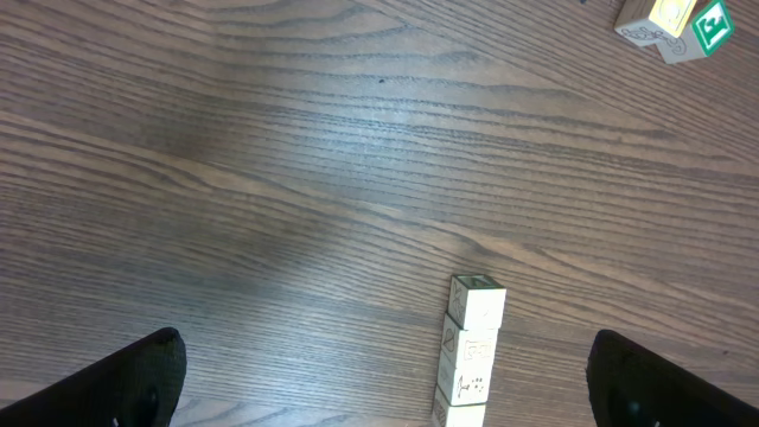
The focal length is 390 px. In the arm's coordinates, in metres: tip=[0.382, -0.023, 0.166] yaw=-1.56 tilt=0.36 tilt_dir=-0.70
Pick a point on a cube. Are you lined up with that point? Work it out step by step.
Cube: at (652, 19)
Going straight down, the gripper lands at: (318, 218)
Gap right in the picture ≈ 0.221 m
Gap up in the picture ≈ 0.134 m
Picture right, in the arm's axes = (cos(yaw), sin(yaw)) = (cos(-1.56), sin(-1.56)) = (0.011, -1.000)
Picture up, in the arm's axes = (-sin(yaw), cos(yaw)) = (1.000, 0.011)
Move = gap right × picture right + gap up × picture up = 0.221 × (0.011, -1.000) + 0.134 × (1.000, 0.011) = (0.136, -0.220) m
Target = tip + move = (0.382, -0.023) + (0.136, -0.220) = (0.518, -0.243) m
Length of the move = √(0.136² + (-0.220)²) = 0.259 m
Lined up (within 0.02 m)? 0.259 ≥ 0.02, so no
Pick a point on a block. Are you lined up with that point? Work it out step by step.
Block: at (478, 294)
Going straight down, the gripper lands at: (318, 218)
Gap right in the picture ≈ 0.106 m
Gap up in the picture ≈ -0.052 m
Picture right, in the arm's axes = (cos(yaw), sin(yaw)) = (cos(-1.56), sin(-1.56)) = (0.011, -1.000)
Picture up, in the arm's axes = (-sin(yaw), cos(yaw)) = (1.000, 0.011)
Move = gap right × picture right + gap up × picture up = 0.106 × (0.011, -1.000) + (-0.052) × (1.000, 0.011) = (-0.051, -0.107) m
Target = tip + move = (0.382, -0.023) + (-0.051, -0.107) = (0.331, -0.130) m
Length of the move = √((-0.051)² + (-0.107)²) = 0.119 m
Lined up (within 0.02 m)? 0.119 ≥ 0.02, so no
